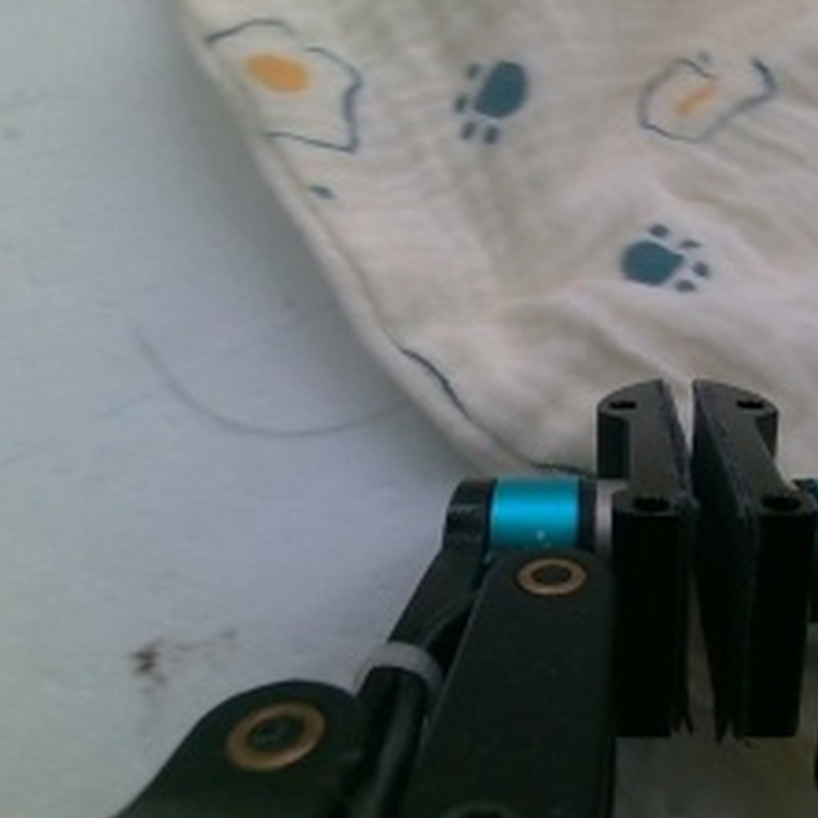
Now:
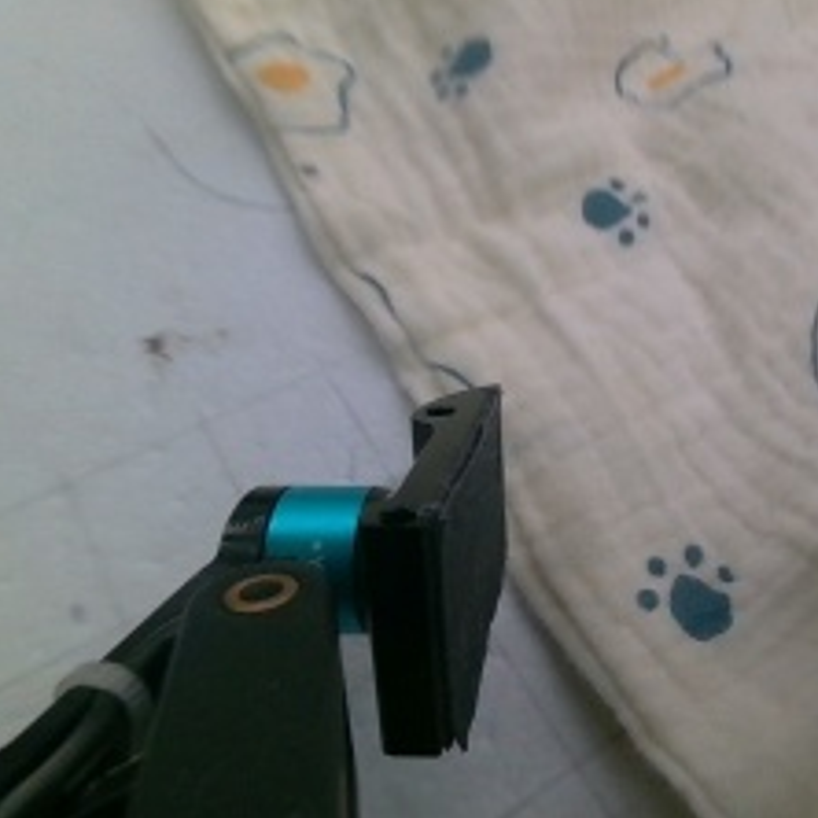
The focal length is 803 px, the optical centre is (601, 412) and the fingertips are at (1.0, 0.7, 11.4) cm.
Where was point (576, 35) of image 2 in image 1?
[618, 57]
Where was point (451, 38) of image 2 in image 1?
[478, 55]
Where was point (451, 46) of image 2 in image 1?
[479, 66]
